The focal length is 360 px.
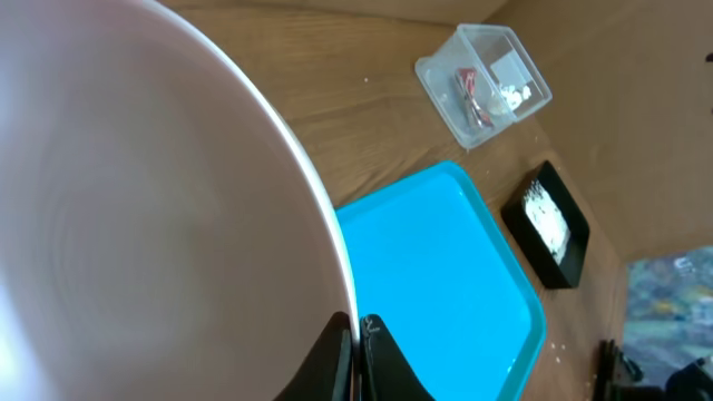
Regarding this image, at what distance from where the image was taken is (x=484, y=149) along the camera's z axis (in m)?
0.701

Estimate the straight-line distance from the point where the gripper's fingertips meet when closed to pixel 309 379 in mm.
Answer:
35

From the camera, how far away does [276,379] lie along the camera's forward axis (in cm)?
13.0

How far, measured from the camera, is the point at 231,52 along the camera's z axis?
0.391 m

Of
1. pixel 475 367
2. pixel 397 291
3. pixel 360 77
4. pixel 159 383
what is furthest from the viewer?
pixel 360 77

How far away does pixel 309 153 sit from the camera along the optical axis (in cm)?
40.5

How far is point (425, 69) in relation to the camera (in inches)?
25.03

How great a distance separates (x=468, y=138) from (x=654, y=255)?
28.44 inches

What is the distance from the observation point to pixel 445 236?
500 millimetres

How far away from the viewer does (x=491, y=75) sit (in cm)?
84.9

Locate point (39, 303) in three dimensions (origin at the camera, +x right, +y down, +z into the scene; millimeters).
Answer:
(-133, 43, 149)

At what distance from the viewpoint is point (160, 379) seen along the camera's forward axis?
15.2 cm

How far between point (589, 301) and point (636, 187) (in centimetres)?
39.4

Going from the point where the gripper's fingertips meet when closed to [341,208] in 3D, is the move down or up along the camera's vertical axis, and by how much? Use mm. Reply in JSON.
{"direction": "up", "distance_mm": 26}

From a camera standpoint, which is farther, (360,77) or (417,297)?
(360,77)

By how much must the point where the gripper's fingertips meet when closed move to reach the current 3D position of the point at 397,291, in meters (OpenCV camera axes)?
(0.044, 0.066, 0.306)

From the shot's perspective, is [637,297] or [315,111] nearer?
[315,111]

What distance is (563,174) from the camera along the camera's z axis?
96.4cm

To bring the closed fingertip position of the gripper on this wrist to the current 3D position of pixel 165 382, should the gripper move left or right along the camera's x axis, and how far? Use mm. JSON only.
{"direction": "left", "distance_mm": 80}

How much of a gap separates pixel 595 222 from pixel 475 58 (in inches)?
27.51

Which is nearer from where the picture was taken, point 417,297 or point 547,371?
point 417,297

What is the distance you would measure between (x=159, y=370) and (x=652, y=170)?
1124 millimetres

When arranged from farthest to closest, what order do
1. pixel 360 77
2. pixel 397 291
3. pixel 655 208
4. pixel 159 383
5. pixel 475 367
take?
pixel 655 208 → pixel 360 77 → pixel 475 367 → pixel 397 291 → pixel 159 383

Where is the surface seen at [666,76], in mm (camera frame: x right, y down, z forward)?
(718, -290, 833)

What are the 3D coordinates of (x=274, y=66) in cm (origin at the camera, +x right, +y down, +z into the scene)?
(-9.8, -15.9, 42.5)

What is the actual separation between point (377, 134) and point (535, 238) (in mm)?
341

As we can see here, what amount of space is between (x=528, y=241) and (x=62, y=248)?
0.637 metres
